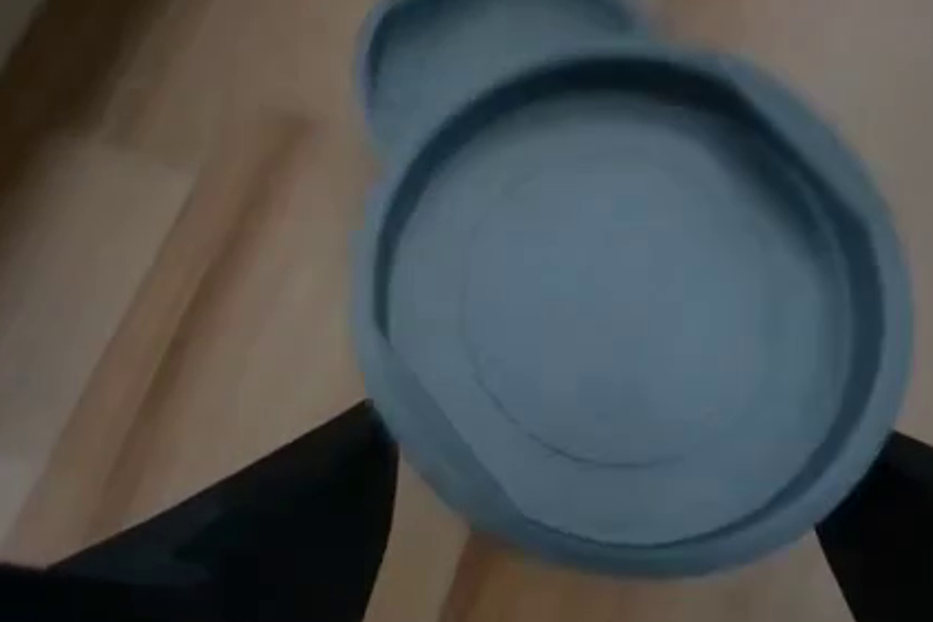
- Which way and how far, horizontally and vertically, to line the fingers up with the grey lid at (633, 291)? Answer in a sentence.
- Pointing the fingers straight at the grey lid at (633, 291) calls for a shift of 0.001 m right and 0.028 m up.
